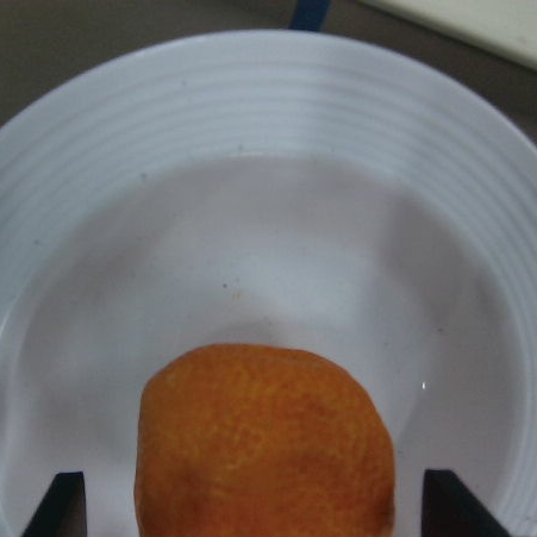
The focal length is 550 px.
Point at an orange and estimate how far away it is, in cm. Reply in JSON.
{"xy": [267, 470], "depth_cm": 12.7}
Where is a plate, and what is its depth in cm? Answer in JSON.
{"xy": [295, 189], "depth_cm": 16.3}
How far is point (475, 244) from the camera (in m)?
0.164
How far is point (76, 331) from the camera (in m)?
0.170
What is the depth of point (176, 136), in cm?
15.0
